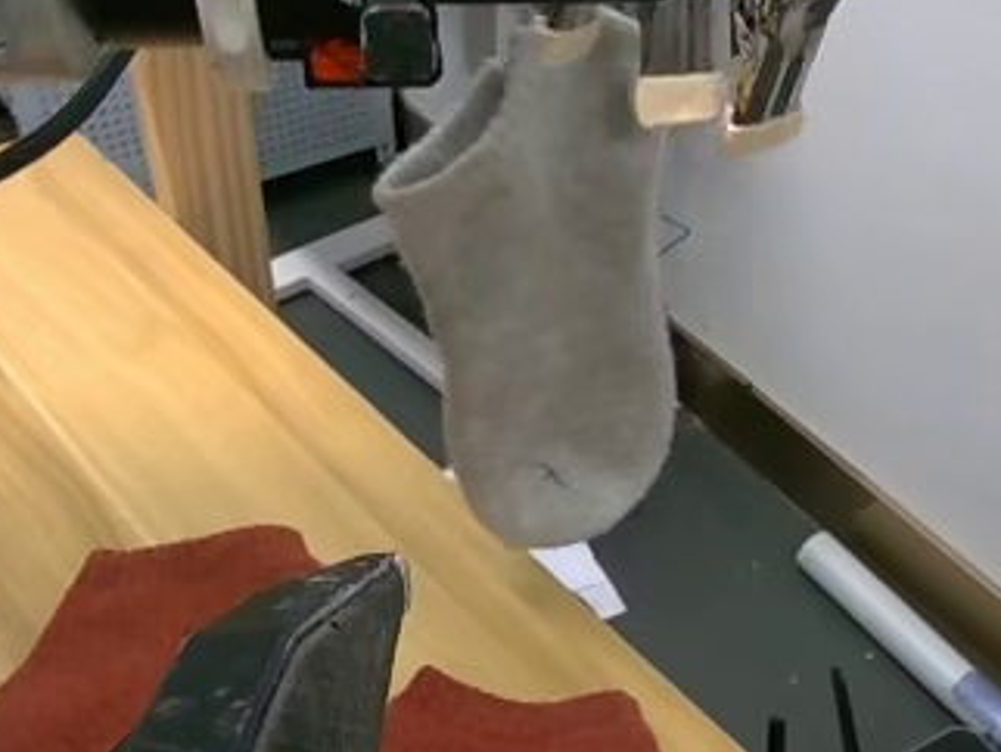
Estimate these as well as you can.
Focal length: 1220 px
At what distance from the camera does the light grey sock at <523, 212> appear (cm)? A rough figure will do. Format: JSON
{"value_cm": 32}
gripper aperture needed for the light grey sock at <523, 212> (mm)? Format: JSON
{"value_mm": 65}
